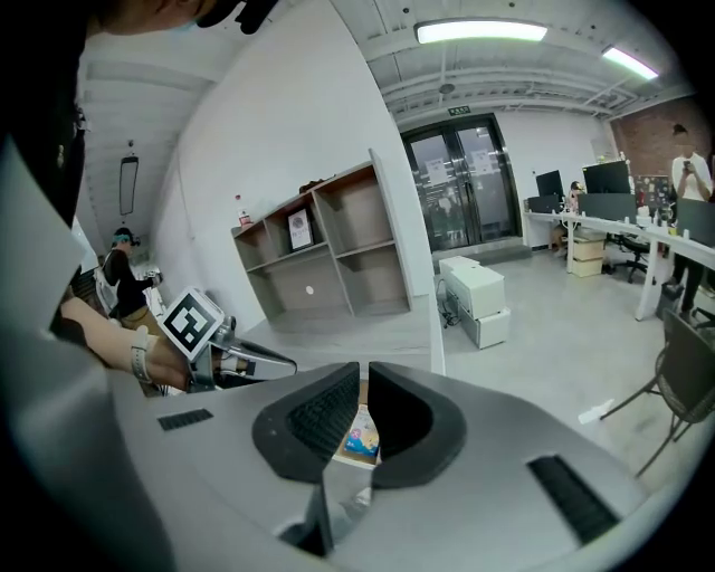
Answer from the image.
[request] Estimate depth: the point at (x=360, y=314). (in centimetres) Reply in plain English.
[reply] Estimated at 74.6 centimetres.
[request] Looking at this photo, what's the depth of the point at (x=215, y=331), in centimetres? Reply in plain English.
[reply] Looks like 17.2 centimetres.
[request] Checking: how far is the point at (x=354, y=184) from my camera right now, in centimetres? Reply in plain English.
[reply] Roughly 66.3 centimetres from the viewpoint.
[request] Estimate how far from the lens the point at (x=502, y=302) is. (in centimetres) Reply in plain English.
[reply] The camera is 101.1 centimetres from the point at (x=502, y=302).
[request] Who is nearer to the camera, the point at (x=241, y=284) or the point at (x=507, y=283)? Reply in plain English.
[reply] The point at (x=241, y=284) is nearer the lens.
